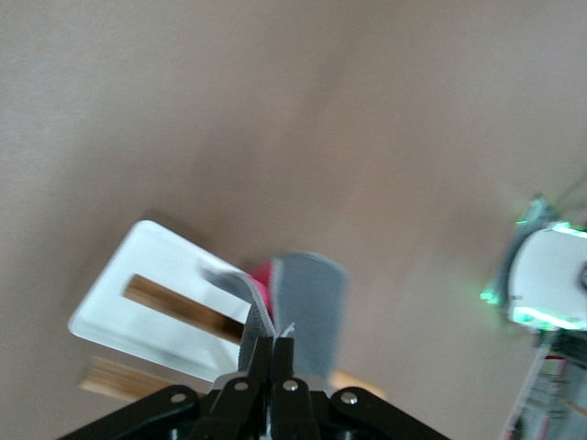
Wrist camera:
Depth reading at the tray at pixel x=138, y=255 in inches?
=> 11.4 inches
From where this photo was taken, how far away is the cloth at pixel x=309, y=307 in inches?
=> 8.4 inches
Let me know the depth of the spot at x=348, y=122. Give it in inches.
=> 14.7 inches
quick q: the spot at x=206, y=30 under 9 inches from the cam?
=> no
Please tell me the depth of the spot at x=130, y=410 as seen from the camera. Give it in inches.
=> 4.0 inches
Depth reading at the spot at x=426, y=16 in inches?
=> 15.7 inches
Not the pixel distance, the real one: how far is the cloth at pixel x=309, y=307 from the spot at x=46, y=223 in inches?
=> 8.0 inches
